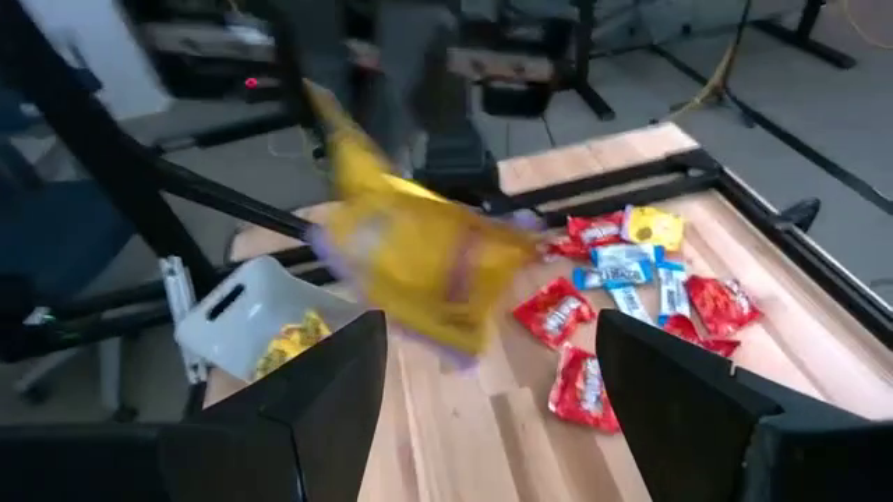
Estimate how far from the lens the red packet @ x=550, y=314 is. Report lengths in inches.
21.0 inches from the camera.
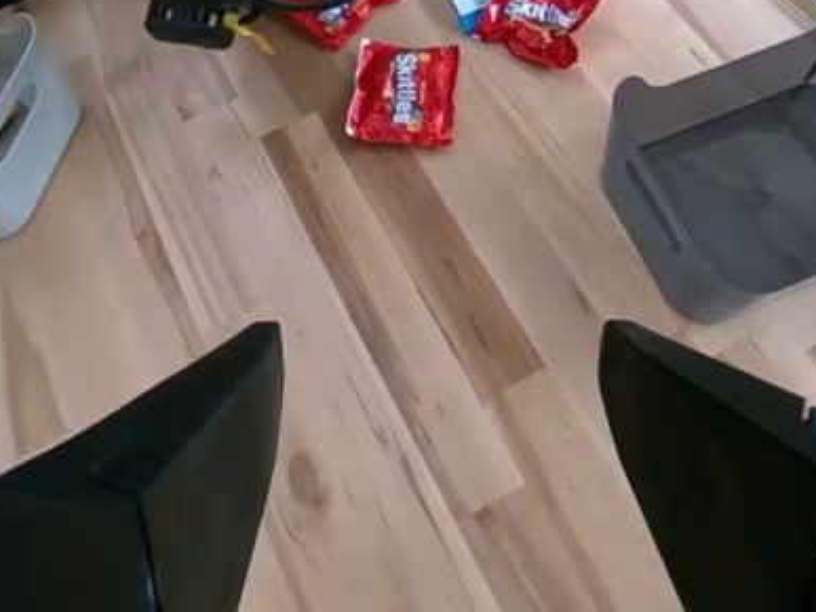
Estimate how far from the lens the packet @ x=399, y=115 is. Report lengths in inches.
18.4 inches from the camera.
